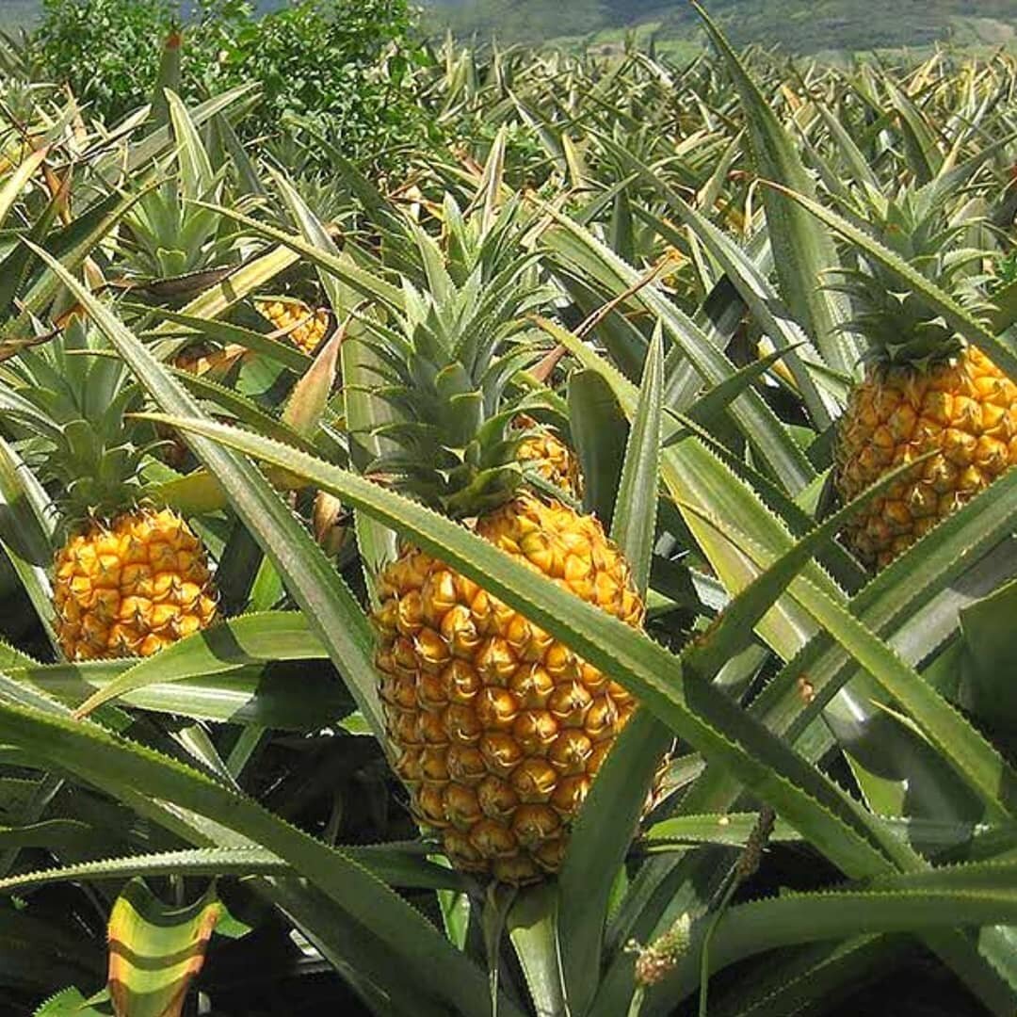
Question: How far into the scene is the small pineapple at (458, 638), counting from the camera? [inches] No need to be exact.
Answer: 31 inches

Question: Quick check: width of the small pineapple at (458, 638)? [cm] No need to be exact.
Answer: 10 centimeters

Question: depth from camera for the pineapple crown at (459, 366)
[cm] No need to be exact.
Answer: 80 centimeters

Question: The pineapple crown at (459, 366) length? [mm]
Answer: 119 millimeters

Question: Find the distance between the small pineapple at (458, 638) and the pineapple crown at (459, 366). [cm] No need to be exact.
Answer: 11 centimeters

